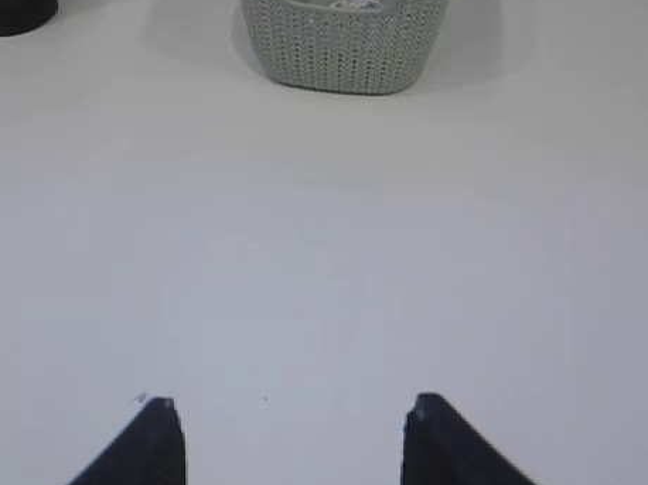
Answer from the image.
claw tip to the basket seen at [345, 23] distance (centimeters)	39.9
